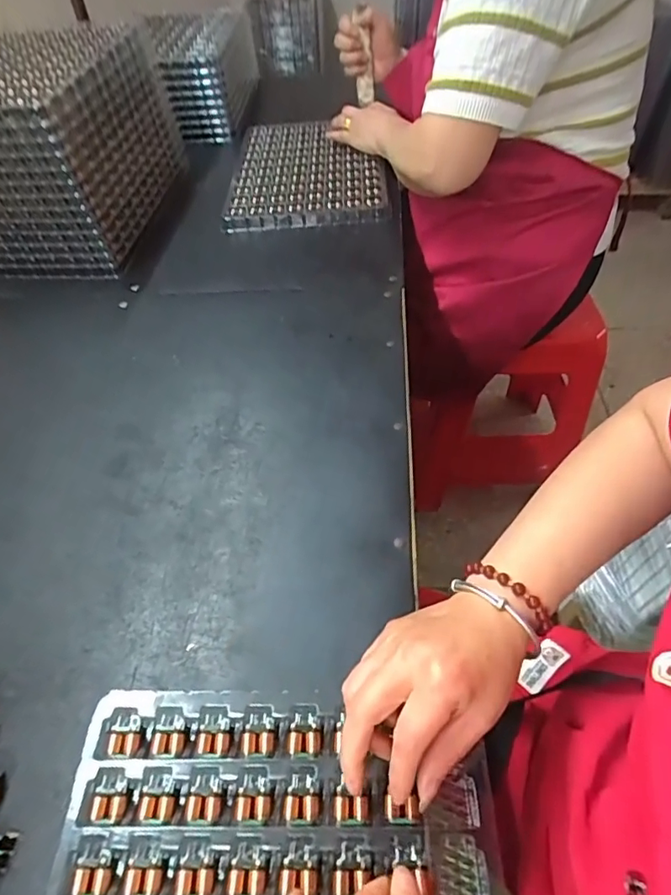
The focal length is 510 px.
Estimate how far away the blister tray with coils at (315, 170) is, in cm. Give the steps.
Edges: (224, 203), (388, 192)
True size ≈ 27.1 cm
Size in the image = √((388 - 224)² + (203 - 192)²) = 164 px
Distance = focal length × true size / size in the image = 510 × 27.1 / 164 = 84.3 cm
